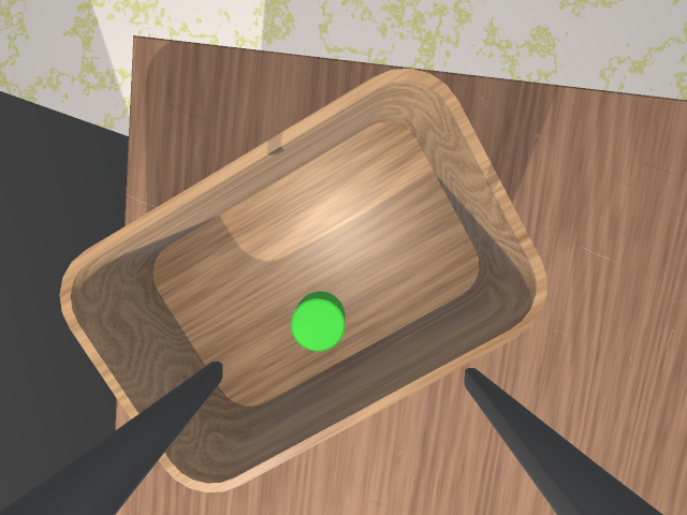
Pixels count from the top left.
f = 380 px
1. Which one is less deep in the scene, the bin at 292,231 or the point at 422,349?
the point at 422,349
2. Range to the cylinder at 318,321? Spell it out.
two hundred sixty-four millimetres
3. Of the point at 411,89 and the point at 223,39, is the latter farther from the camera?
yes
